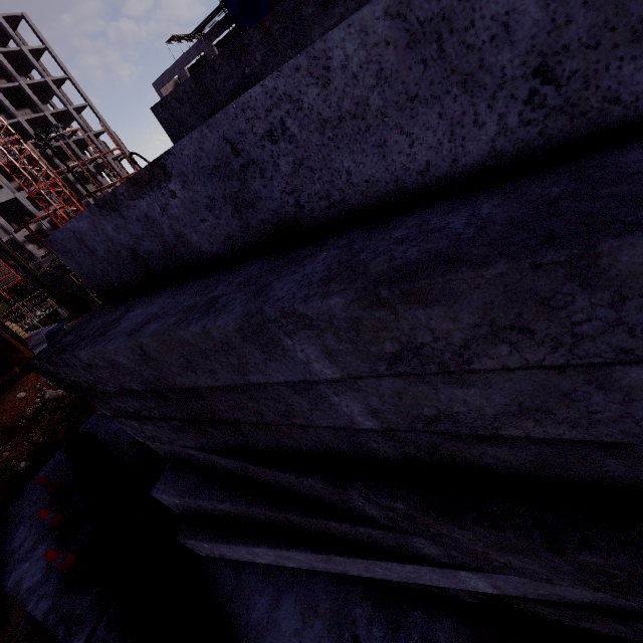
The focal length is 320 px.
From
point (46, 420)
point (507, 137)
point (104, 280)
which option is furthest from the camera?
point (46, 420)

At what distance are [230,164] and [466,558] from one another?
1.91 m

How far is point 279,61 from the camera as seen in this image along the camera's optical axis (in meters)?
2.45

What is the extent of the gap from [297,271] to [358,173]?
14.9 inches

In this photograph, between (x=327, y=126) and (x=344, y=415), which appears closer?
(x=327, y=126)

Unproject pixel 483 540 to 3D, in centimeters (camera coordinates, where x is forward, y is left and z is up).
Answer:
(114, -57, -77)

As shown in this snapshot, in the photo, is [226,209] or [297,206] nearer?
[297,206]

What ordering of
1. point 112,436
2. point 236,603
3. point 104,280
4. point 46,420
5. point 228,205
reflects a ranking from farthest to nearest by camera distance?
point 46,420
point 112,436
point 236,603
point 104,280
point 228,205

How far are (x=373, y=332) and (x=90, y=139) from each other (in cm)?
7103

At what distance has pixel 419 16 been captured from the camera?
76 cm

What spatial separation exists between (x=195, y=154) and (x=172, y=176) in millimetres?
182

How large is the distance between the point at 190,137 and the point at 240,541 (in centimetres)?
230

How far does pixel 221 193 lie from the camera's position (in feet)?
4.30

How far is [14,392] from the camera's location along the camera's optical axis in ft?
33.7

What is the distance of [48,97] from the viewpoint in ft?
178

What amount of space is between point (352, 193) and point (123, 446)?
593cm

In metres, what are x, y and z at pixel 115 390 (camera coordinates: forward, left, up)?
(1.75, 1.12, -0.37)

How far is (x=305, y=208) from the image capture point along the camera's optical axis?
121 centimetres

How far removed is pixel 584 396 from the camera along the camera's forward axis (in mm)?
754

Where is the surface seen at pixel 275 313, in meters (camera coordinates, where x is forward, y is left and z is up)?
(0.91, 0.13, 0.02)

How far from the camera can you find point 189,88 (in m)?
2.70

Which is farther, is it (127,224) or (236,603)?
(236,603)

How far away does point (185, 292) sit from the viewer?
4.91ft
